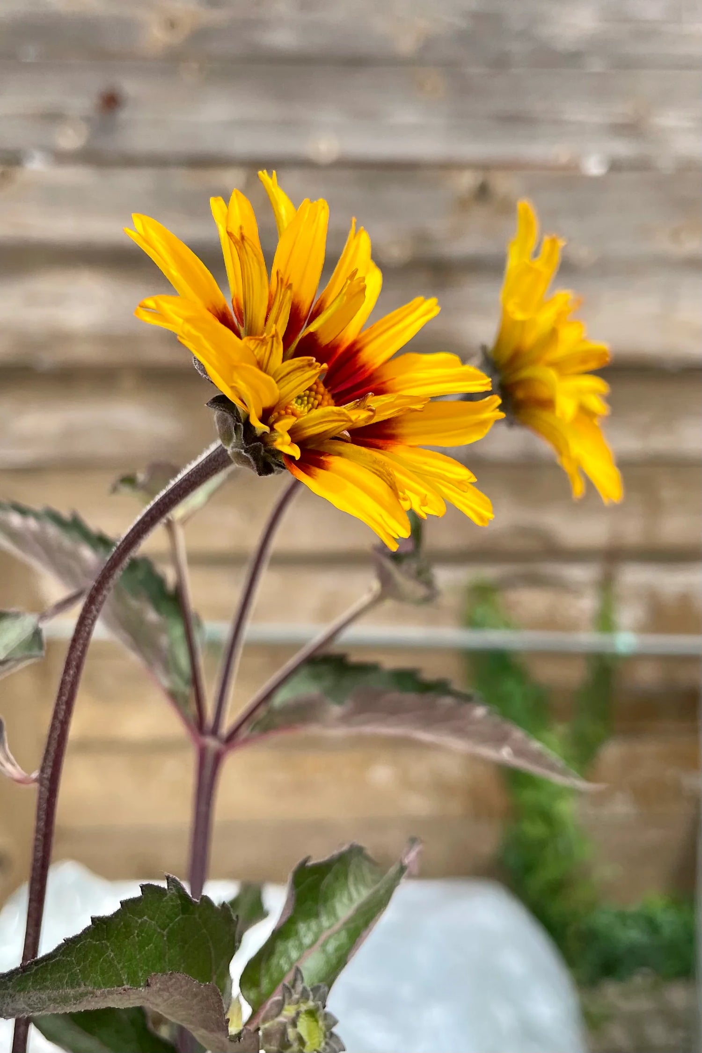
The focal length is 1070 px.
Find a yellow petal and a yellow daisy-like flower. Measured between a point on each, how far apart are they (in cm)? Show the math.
Yellow petal: at (301, 262), depth ≈ 17.8 cm
Yellow daisy-like flower: at (325, 364), depth ≈ 17.6 cm
Gap across the image ≈ 1.8 cm
Depth gap = 17.8 − 17.6 = 0.2 cm
Straight-line distance = √(gap across the image² + depth gap²) = √(1.8² + 0.2²) = 1.8 cm
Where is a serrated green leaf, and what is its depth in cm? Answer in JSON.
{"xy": [403, 715], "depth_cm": 23.3}
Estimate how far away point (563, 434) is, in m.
0.221
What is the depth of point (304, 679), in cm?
25.2
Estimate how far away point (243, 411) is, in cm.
16.5
